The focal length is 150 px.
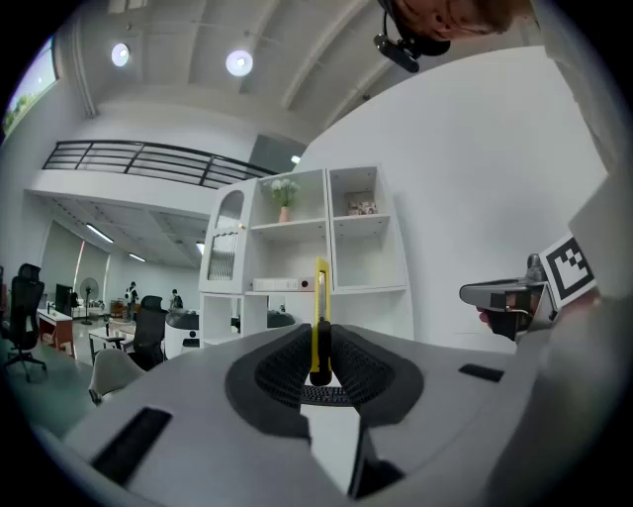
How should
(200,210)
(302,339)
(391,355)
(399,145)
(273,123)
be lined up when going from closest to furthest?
(391,355)
(302,339)
(399,145)
(200,210)
(273,123)

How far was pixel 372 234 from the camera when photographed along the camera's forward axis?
2.634 ft

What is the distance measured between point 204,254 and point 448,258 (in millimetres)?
1257

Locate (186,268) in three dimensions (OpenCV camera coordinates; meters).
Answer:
(-3.911, 0.523, 3.590)

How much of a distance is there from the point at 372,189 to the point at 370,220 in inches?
13.69

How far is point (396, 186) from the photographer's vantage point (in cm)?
88.9

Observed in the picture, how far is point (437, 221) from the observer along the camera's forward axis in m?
0.649

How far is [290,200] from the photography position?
0.787 m

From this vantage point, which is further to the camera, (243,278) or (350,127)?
(350,127)

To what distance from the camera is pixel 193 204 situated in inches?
69.73

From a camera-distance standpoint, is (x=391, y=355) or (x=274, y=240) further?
(x=274, y=240)

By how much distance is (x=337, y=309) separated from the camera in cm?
113.5

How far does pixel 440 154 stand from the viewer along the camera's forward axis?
0.642 meters

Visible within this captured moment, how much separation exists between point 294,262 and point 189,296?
458.9cm

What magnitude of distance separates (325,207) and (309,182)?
0.267 meters

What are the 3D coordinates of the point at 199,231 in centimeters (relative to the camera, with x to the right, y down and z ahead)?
(-233.7, -39.6, 248.1)

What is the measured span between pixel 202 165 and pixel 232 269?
9.011 ft

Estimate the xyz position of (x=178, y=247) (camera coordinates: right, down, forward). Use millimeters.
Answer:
(-3131, -95, 2639)

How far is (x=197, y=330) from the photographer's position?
2.971ft

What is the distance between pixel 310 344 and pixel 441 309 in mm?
773

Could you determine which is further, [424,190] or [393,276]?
[424,190]

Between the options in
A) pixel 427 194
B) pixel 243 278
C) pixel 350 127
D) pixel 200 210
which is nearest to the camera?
pixel 243 278

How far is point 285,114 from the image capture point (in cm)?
336.5
